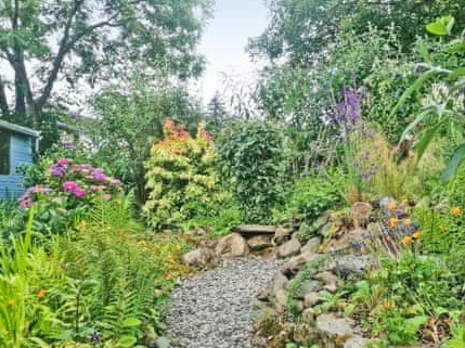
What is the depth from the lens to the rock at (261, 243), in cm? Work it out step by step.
Edge pixels: (247, 244), (271, 240)
Actual span parallel to the image plane ≈ 28.9 cm
Span in pixels = sqrt((271 - 247)^2 + (244 - 240)^2) = 24 px
Focal length ≈ 450 px
Depth = focal length * actual span / span in pixels = 450 * 28.9 / 24 = 541.9 cm
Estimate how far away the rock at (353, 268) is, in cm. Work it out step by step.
Edge pixels: (330, 268), (372, 263)
Actual span parallel to the image plane ≈ 27.8 cm
Span in pixels = sqrt((372 - 330)^2 + (268 - 263)^2) = 42 px
Depth = focal length * actual span / span in pixels = 450 * 27.8 / 42 = 297.9 cm
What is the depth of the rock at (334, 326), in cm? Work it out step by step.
Edge pixels: (315, 324), (353, 326)
Actual span parallel to the image plane ≈ 21.4 cm
Span in pixels = sqrt((353 - 315)^2 + (326 - 324)^2) = 38 px
Depth = focal length * actual span / span in pixels = 450 * 21.4 / 38 = 253.4 cm
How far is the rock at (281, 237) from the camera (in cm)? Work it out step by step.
Edge pixels: (272, 244), (292, 229)
Actual span parallel to the image plane ≈ 27.8 cm
Span in pixels = sqrt((292 - 272)^2 + (244 - 229)^2) = 25 px
Depth = focal length * actual span / span in pixels = 450 * 27.8 / 25 = 500.4 cm
